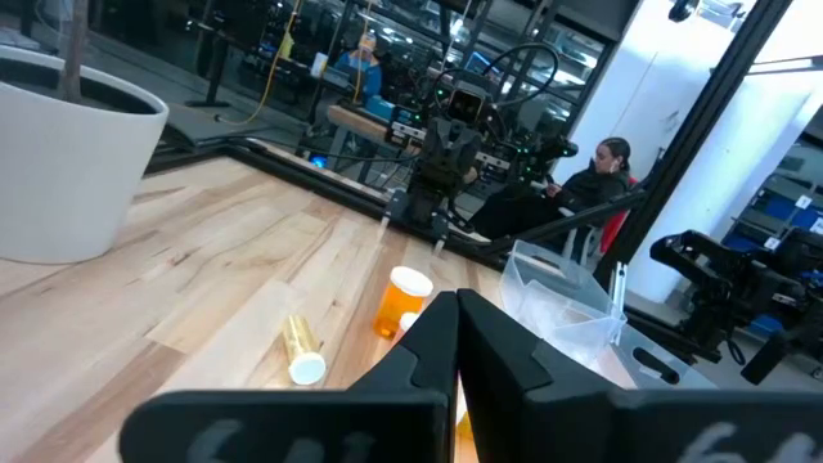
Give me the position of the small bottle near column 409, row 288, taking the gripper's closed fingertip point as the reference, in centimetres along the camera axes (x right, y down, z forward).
[-1.6, 3.4, 30.7]
